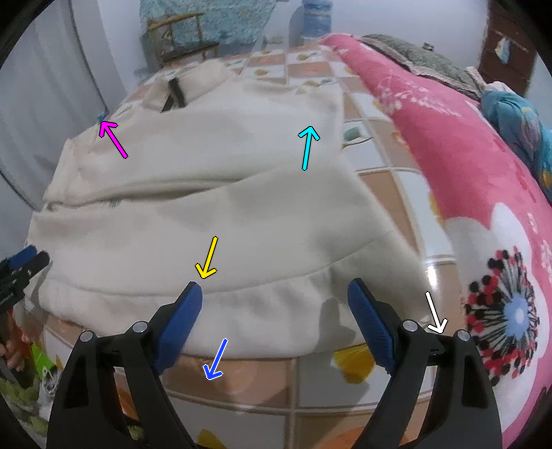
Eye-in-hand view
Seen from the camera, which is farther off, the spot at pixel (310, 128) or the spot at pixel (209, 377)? The spot at pixel (310, 128)
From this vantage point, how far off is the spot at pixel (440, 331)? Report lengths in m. 0.10 m
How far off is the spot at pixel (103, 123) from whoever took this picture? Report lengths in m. 0.29 m
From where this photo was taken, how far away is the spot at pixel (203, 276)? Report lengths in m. 0.15 m
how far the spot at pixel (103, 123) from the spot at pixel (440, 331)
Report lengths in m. 0.57 m
